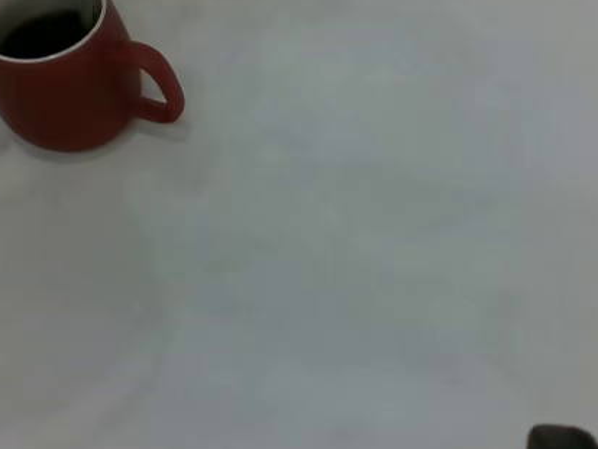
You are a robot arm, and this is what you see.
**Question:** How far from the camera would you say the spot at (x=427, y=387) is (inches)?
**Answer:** about 19.3 in

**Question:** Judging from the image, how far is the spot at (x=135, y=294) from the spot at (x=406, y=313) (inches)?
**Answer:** about 6.3 in

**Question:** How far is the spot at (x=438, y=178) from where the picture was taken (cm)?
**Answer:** about 56.3 cm

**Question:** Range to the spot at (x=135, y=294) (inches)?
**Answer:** about 20.5 in

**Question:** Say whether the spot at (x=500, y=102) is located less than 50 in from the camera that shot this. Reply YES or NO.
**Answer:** YES

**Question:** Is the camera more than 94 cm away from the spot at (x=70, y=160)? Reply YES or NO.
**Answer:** NO

